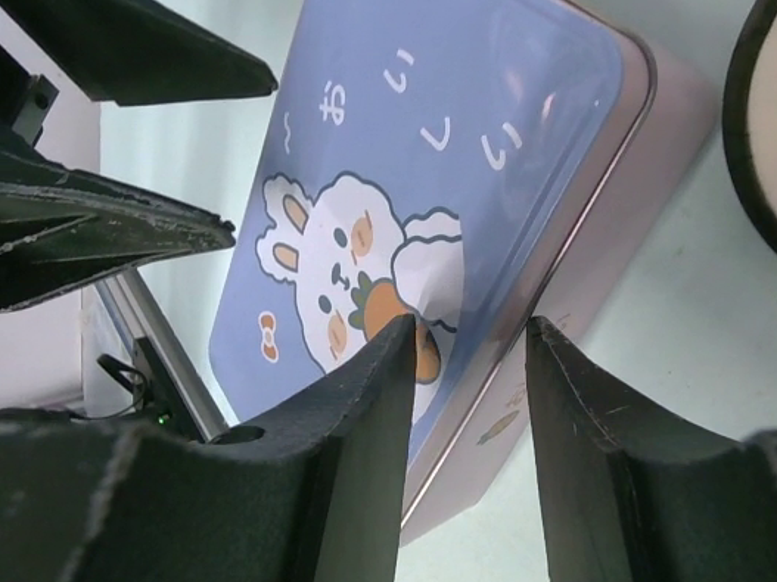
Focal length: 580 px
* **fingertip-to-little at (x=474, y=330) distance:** 1.1 cm
